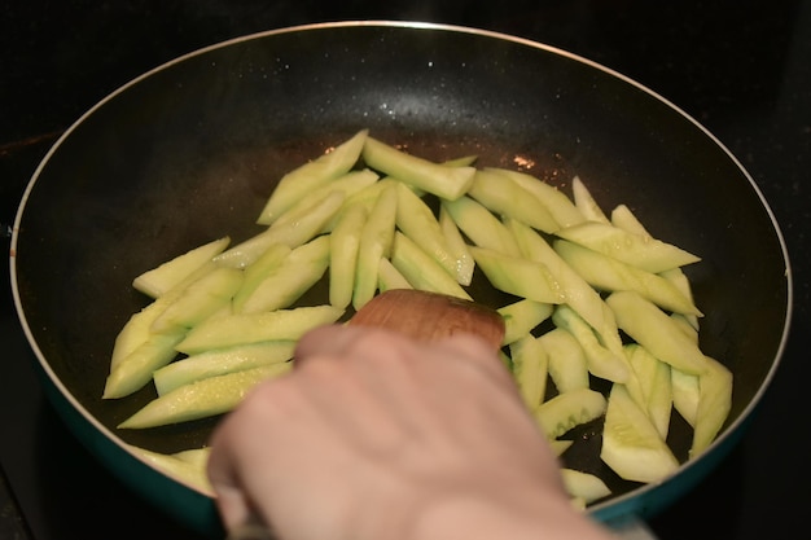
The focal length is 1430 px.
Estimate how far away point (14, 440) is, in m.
0.480
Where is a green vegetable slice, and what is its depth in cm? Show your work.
Location: (311, 178)
Edges: (257, 218), (368, 131)
Size in pixels = sqrt((368 - 257)^2 + (218 - 131)^2) = 141 px
Real size ≈ 5.7 cm
Distance from the camera = focal length * real size / size in pixels = 1430 * 5.7 / 141 = 57.8 cm
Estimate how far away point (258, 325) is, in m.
0.511
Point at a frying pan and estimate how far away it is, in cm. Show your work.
Location: (425, 106)
Edges: (17, 216), (762, 197)
Size in pixels = sqrt((762 - 17)^2 + (216 - 197)^2) = 745 px
Real size ≈ 29.7 cm
Distance from the camera = focal length * real size / size in pixels = 1430 * 29.7 / 745 = 57.0 cm
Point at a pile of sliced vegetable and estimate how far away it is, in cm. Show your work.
Location: (435, 249)
Edges: (135, 280), (700, 316)
Size in pixels = sqrt((700 - 135)^2 + (316 - 280)^2) = 566 px
Real size ≈ 21.1 cm
Distance from the camera = focal length * real size / size in pixels = 1430 * 21.1 / 566 = 53.3 cm
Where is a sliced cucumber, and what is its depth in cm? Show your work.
Location: (202, 398)
Edges: (119, 427), (290, 365)
Size in pixels = sqrt((290 - 119)^2 + (427 - 365)^2) = 182 px
Real size ≈ 6.2 cm
Distance from the camera = focal length * real size / size in pixels = 1430 * 6.2 / 182 = 48.7 cm
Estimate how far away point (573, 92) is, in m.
0.593
